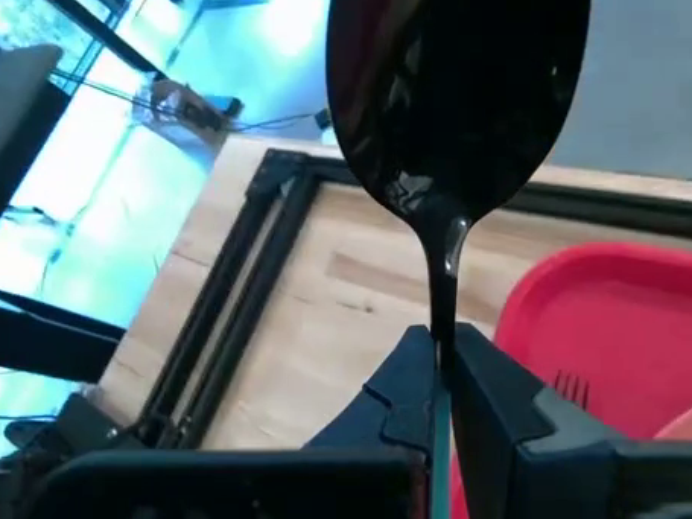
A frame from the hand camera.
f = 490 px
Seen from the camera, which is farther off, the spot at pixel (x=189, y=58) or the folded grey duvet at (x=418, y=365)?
no folded grey duvet visible
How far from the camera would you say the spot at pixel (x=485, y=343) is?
3.7 inches
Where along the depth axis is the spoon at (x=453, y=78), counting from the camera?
3.5 inches
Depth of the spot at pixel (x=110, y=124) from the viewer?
107.0 inches
